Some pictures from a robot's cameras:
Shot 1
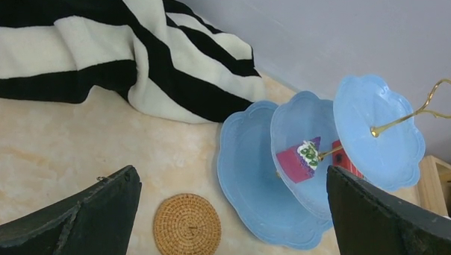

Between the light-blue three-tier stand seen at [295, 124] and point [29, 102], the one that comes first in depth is point [29, 102].
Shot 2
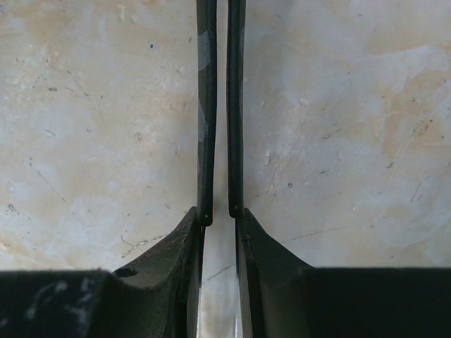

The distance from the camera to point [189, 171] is 14.8 centimetres.
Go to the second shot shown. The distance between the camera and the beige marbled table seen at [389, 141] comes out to 14.5 centimetres.
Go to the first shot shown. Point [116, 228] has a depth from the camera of 12.0 centimetres.
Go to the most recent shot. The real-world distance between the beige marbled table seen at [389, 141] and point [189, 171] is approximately 9.8 centimetres.
